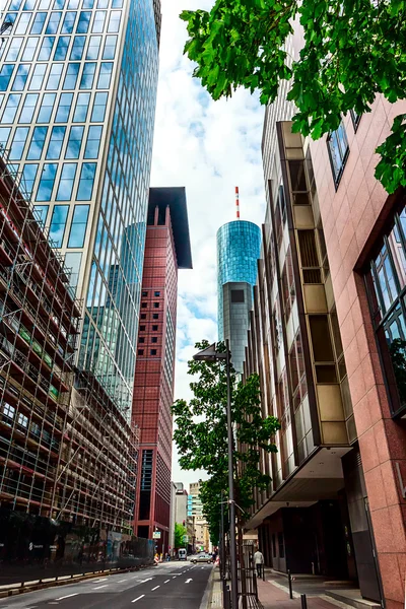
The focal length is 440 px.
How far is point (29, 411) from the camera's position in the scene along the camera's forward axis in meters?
25.9

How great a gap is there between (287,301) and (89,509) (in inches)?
1148

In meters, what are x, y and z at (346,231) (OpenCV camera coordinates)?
(4.50, -2.27, 13.63)

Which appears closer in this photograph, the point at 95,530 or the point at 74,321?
the point at 95,530

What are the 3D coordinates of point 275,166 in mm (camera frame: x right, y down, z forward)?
(3927, -7441, 23562)

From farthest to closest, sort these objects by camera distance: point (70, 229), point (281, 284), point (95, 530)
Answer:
point (70, 229)
point (95, 530)
point (281, 284)

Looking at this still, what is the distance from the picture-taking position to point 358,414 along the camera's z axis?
12812 mm

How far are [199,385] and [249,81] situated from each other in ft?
44.3

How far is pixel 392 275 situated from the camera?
10969 mm

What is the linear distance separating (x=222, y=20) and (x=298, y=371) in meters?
14.7

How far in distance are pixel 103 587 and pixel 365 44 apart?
967 inches

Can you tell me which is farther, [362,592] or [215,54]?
[362,592]

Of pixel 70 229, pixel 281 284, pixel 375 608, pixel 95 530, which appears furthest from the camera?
pixel 70 229

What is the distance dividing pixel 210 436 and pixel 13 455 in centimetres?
1337

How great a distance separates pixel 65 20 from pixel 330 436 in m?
61.8

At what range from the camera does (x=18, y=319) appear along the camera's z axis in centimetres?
2562

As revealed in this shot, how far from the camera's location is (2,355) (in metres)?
22.9

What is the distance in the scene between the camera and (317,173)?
17031 mm

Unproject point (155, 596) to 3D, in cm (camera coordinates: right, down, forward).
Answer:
(-194, 1200, 1791)

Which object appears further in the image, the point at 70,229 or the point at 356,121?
the point at 70,229

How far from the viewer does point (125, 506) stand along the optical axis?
54.5m

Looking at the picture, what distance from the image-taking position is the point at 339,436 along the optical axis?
1468cm

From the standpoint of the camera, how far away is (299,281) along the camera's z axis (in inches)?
688
